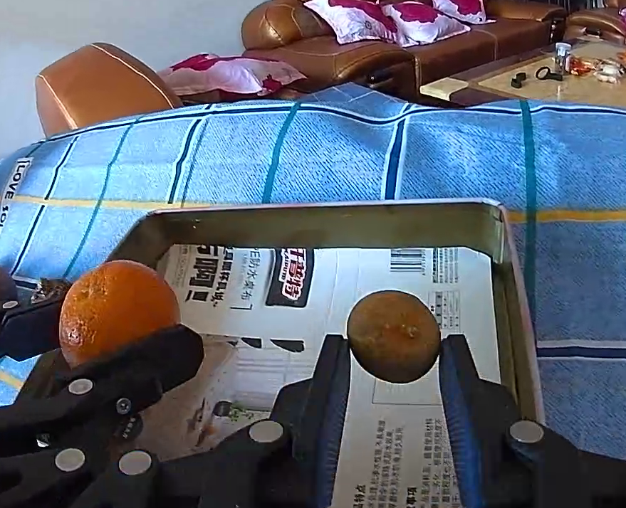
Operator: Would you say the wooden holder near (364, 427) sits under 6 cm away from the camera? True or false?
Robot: Not found
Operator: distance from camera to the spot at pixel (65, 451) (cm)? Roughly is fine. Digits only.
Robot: 8
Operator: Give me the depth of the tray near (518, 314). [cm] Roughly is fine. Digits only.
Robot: 14
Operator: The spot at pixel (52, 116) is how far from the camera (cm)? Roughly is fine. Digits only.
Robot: 114
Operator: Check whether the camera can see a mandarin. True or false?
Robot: True
